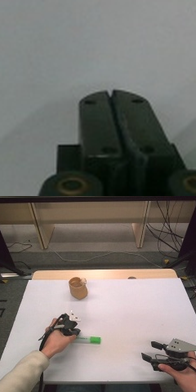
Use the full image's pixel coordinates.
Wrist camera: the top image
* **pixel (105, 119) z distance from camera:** 91 millimetres
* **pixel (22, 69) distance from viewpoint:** 132 millimetres
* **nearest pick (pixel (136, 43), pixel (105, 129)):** pixel (105, 129)
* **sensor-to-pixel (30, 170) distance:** 121 millimetres
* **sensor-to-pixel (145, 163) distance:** 76 millimetres
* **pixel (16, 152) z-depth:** 123 millimetres
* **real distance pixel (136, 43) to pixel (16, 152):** 55 millimetres
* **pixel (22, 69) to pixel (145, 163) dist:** 70 millimetres
